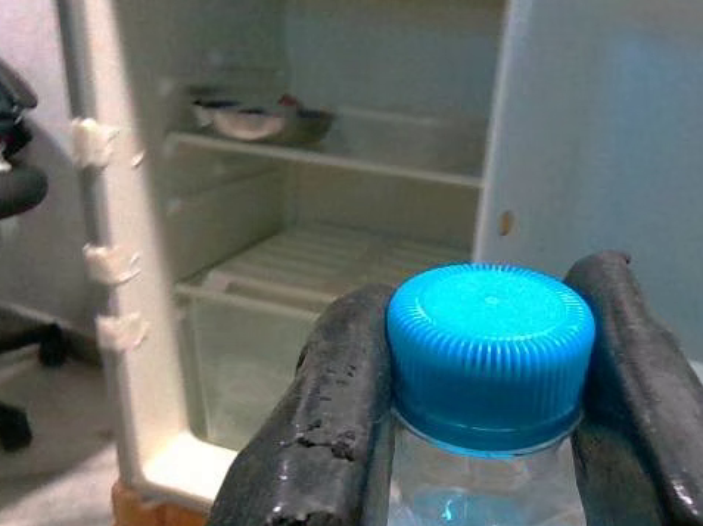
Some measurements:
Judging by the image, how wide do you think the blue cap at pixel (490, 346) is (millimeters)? about 26 millimeters
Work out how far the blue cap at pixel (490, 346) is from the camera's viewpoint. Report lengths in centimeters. about 7 centimeters
